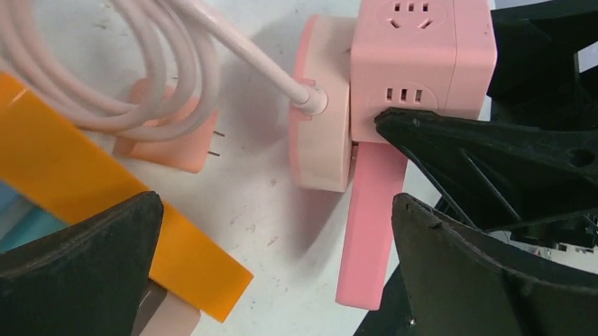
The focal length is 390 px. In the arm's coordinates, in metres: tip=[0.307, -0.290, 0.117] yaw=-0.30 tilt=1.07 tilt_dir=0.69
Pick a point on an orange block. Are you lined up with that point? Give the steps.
Orange block: pixel (10, 134)
Going straight down, the gripper lands at: (150, 175)
Offset right in the picture ≈ -0.075 m
Offset up in the picture ≈ 0.025 m
Picture right, in the arm's axes = (cos(yaw), sin(yaw)) = (cos(-0.30), sin(-0.30)) = (0.955, -0.296)
Picture up, in the arm's axes = (-sin(yaw), cos(yaw)) = (0.296, 0.955)
Move = offset right × picture right + offset up × picture up = -0.075 × (0.955, -0.296) + 0.025 × (0.296, 0.955) = (-0.064, 0.046) m
New position = tip + move = (0.307, -0.290) + (-0.064, 0.046) = (0.243, -0.244) m
Length of the move = √((-0.064)² + 0.046²) = 0.079 m
Lined up (within 0.02 m)? 0.079 ≥ 0.02, so no
